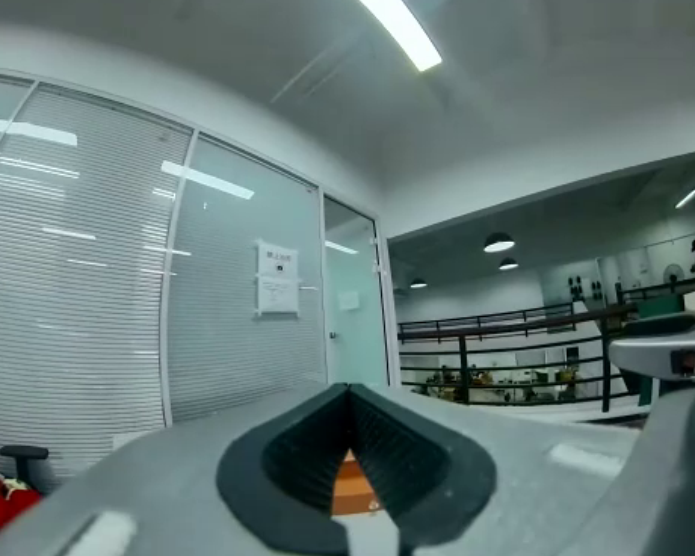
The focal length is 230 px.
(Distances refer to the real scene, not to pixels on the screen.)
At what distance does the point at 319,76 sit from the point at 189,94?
3.862 feet

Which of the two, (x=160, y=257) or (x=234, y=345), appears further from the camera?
(x=234, y=345)

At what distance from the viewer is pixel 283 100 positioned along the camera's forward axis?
66.66 inches

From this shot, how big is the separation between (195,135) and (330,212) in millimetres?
1236

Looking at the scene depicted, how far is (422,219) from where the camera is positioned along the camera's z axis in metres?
2.403

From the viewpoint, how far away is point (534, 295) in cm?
478.9

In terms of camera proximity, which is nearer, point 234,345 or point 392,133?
point 234,345

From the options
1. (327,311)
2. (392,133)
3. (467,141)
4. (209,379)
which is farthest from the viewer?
(392,133)

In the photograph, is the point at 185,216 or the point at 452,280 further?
the point at 452,280

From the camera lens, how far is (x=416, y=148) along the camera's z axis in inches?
98.43

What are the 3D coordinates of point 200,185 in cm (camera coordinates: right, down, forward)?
(-85.6, -53.9, 113.2)

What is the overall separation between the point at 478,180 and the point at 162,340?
278.3 cm

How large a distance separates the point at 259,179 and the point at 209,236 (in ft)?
1.878

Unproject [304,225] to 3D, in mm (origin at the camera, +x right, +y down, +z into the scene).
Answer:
(-331, -401, 1708)

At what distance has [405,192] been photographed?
2.559m

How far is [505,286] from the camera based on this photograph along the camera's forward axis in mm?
5185

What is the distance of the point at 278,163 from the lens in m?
1.558

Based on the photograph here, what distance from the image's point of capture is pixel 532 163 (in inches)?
65.55

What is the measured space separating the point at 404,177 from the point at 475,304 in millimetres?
4535

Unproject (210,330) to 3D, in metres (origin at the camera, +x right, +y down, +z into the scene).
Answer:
(-0.719, 0.278, 1.084)

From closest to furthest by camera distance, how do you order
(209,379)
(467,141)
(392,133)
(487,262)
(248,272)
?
(209,379)
(248,272)
(467,141)
(392,133)
(487,262)

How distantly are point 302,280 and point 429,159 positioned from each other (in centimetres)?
203.5

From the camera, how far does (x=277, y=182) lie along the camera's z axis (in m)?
1.568
